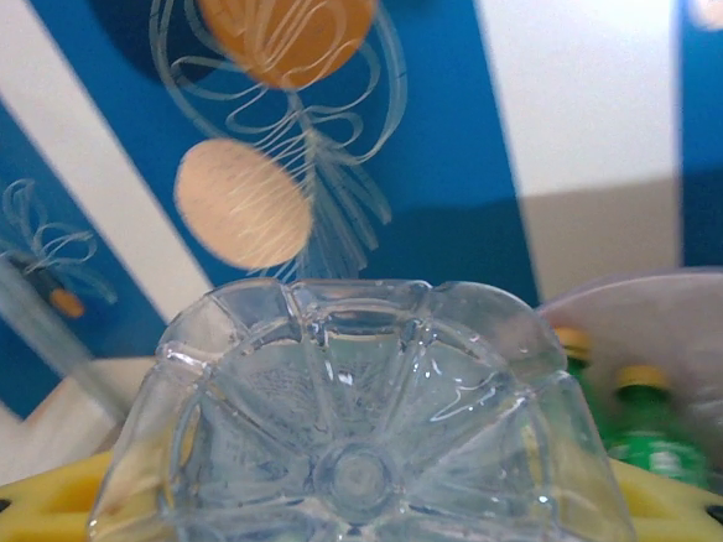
> Of the spot at pixel (488, 73) and the spot at pixel (204, 161), is the latter farther from the camera?
yes
> Give the depth of the spot at pixel (468, 56) relative to the camera. Tell me briefly.
39.0cm, roughly.
> please estimate depth for the spot at pixel (16, 280)
Tell me briefly.
Depth: 77.8cm.
> What's the depth to the spot at pixel (653, 259)? Tell me briefly.
Around 45.1cm.
